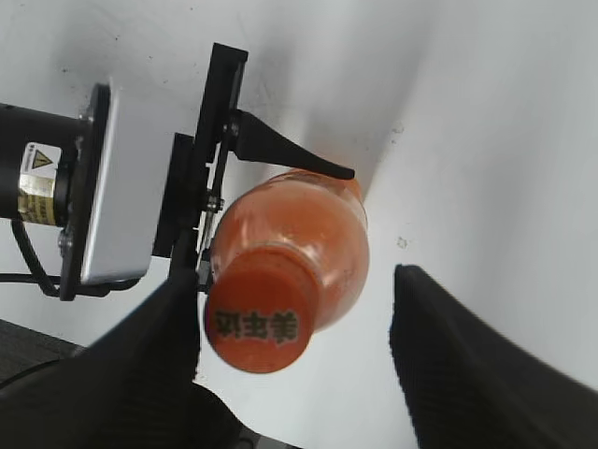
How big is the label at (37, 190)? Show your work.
Physical span ≈ 3.9 cm
Opposite edges: (34, 222), (42, 144)
Span in pixels = √((42 - 34)² + (222 - 144)²) = 78 px
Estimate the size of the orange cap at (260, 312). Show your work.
Physical span ≈ 3.3 cm
Opposite edges: (250, 372), (272, 246)
Span in pixels = √((272 - 250)² + (372 - 246)²) = 128 px
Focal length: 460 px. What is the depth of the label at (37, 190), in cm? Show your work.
Distance from the camera = focal length · physical span / span in pixels = 460 · 3.9 / 78 = 23.0 cm
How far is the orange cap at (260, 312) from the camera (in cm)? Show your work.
Distance from the camera = focal length · physical span / span in pixels = 460 · 3.3 / 128 = 11.9 cm
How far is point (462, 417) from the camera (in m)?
0.075
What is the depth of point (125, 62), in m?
0.360
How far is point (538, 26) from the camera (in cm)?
31.4
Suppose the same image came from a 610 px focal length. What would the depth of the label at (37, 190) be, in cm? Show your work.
Distance from the camera = focal length · physical span / span in pixels = 610 · 3.9 / 78 = 30.5 cm
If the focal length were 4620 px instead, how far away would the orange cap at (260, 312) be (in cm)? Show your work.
Distance from the camera = focal length · physical span / span in pixels = 4620 · 3.3 / 128 = 119.1 cm
